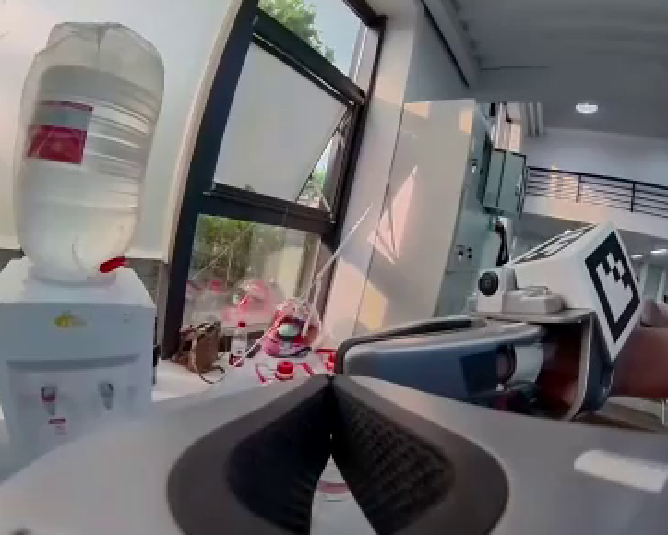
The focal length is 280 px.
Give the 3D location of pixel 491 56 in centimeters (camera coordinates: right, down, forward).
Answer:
(149.0, -193.6, 198.0)

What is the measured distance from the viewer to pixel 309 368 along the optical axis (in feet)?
3.833

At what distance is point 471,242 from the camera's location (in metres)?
1.508

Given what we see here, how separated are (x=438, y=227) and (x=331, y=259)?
67.9 cm

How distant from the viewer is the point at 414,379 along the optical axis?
125 millimetres

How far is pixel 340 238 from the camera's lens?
168.5 cm

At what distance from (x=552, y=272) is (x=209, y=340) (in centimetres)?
115.2

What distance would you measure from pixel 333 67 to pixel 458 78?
1.518 metres

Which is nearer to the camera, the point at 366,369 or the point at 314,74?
the point at 366,369

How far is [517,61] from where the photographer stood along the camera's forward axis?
1.917 m

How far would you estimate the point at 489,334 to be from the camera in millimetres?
129

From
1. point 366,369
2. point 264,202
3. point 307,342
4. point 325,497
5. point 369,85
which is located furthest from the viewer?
point 369,85

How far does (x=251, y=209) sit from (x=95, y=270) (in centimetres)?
84.3

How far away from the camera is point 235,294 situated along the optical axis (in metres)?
1.587

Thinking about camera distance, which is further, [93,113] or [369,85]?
[369,85]

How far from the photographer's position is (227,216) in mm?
1123

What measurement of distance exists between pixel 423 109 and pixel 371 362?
63.40 inches

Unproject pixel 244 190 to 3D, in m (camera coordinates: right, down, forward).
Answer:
(-0.392, -0.334, 1.152)

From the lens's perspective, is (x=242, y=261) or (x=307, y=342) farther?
(x=242, y=261)

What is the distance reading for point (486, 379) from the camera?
0.125 meters

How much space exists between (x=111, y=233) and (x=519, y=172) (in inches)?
84.60

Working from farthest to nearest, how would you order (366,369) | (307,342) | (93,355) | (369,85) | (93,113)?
(369,85), (307,342), (93,355), (93,113), (366,369)

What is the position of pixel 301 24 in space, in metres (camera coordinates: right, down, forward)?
(-0.175, -1.364, 1.235)
